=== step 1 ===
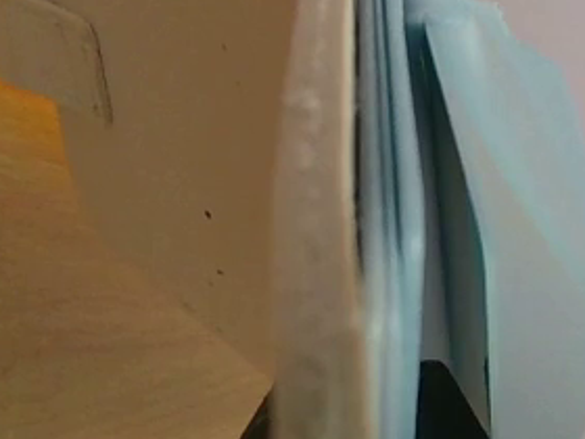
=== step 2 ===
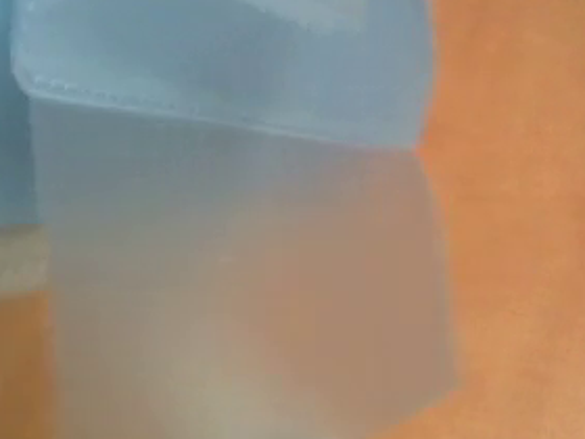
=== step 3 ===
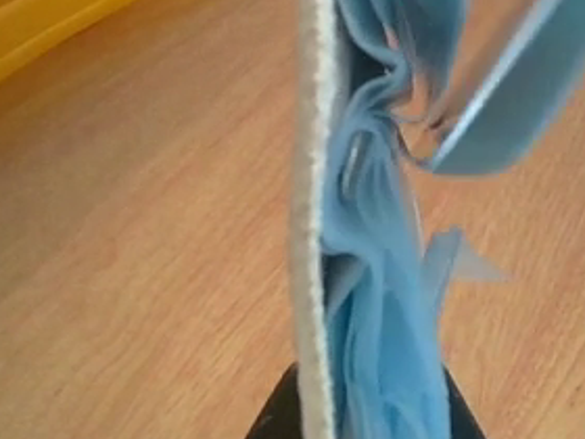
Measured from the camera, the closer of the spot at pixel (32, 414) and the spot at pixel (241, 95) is the spot at pixel (32, 414).
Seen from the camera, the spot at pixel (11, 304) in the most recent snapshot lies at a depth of 0.351 meters.
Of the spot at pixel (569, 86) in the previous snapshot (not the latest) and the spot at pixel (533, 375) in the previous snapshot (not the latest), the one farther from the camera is the spot at pixel (569, 86) in the previous snapshot (not the latest).
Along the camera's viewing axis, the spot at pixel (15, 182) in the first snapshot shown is 0.367 meters out.
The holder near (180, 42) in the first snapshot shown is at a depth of 0.128 meters.
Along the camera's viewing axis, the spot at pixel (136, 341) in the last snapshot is 0.355 meters out.
